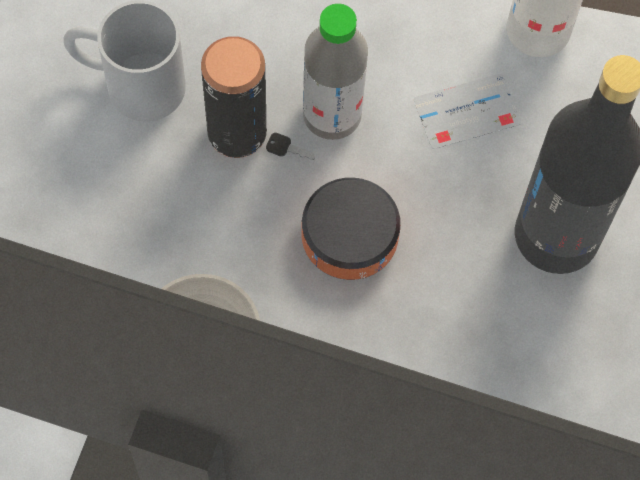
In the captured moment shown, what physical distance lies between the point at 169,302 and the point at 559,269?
0.620 metres

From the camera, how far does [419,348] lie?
1393 mm

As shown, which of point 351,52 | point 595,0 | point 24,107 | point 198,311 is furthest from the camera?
point 595,0

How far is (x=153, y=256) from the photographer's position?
1419 millimetres

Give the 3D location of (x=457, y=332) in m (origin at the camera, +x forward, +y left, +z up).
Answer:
(1.399, -0.118, -0.079)

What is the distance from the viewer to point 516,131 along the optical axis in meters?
1.471

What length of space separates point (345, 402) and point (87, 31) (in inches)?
23.63

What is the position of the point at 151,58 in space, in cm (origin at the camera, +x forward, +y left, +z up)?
(148.6, 15.3, 16.5)

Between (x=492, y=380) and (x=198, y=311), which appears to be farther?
(x=492, y=380)

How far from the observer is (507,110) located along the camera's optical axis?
1478 millimetres

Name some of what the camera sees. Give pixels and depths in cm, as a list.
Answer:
- key (285,147): 145.7 cm
- bottle (334,74): 135.1 cm

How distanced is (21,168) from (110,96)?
0.335 ft

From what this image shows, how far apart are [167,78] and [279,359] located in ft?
1.889

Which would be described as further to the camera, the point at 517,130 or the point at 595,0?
the point at 595,0

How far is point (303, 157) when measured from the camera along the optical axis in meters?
1.456

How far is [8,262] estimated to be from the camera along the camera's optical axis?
883 mm

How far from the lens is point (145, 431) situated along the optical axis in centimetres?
107.3

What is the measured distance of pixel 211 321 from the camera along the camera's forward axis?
2.823ft
